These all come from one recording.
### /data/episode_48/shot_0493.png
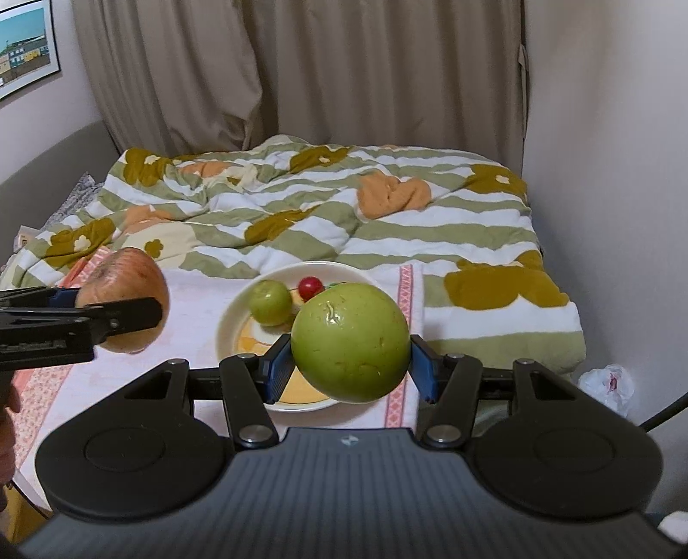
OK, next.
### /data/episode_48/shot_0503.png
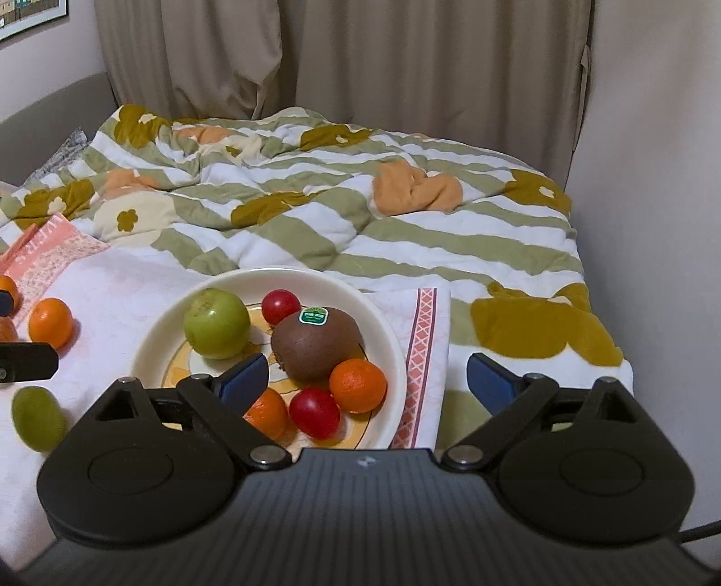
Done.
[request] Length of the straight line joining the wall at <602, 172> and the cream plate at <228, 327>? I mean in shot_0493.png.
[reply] 85.0cm.
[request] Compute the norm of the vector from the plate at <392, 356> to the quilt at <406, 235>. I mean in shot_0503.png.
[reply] 49.9cm.
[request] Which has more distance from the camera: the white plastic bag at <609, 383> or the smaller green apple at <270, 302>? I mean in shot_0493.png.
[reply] The white plastic bag.
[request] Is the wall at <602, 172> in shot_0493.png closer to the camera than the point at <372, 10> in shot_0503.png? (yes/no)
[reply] Yes.
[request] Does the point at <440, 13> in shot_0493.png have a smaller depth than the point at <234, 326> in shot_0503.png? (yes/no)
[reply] No.
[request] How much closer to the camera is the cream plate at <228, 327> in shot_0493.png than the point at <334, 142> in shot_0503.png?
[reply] 69.5cm.
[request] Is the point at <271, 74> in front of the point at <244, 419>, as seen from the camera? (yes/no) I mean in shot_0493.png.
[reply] No.
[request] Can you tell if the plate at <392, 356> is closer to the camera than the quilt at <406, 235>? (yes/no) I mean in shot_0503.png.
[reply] Yes.
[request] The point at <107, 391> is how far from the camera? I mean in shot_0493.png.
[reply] 30.4cm.
